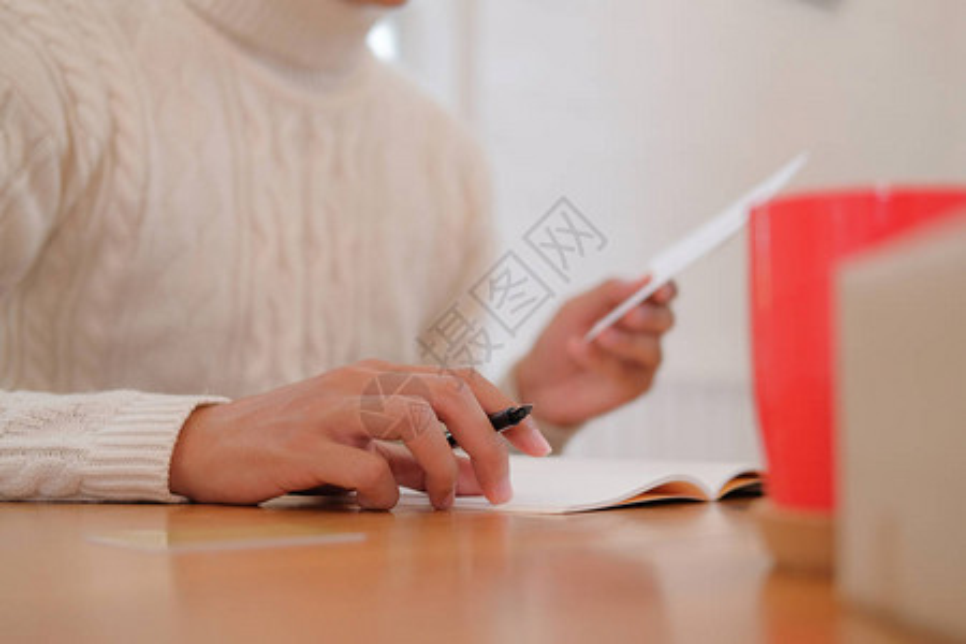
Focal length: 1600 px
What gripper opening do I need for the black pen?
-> 0.9 cm.
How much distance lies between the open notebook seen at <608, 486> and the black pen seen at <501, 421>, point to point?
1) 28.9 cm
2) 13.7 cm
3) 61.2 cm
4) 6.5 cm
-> 4
